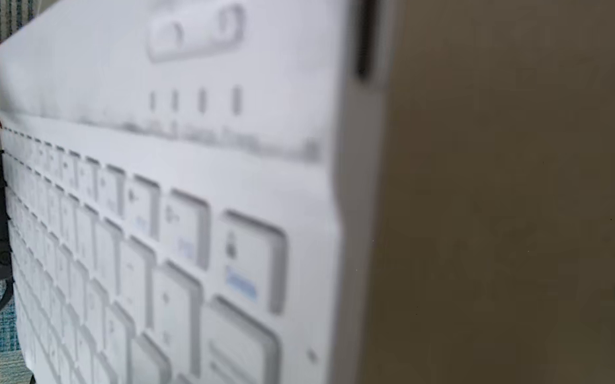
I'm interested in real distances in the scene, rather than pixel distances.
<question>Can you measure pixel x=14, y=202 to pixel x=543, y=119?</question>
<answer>22.1 cm</answer>
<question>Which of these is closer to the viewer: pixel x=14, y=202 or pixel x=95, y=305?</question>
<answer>pixel x=95, y=305</answer>
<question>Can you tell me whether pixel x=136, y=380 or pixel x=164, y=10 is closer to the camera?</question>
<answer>pixel x=164, y=10</answer>
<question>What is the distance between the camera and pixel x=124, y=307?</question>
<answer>8.8 cm</answer>
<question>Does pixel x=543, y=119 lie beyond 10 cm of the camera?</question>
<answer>no</answer>
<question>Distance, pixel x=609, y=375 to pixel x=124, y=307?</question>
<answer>8.5 cm</answer>
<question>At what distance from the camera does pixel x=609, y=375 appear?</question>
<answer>7.5 cm</answer>
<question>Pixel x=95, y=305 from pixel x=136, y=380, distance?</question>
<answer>3.0 cm</answer>
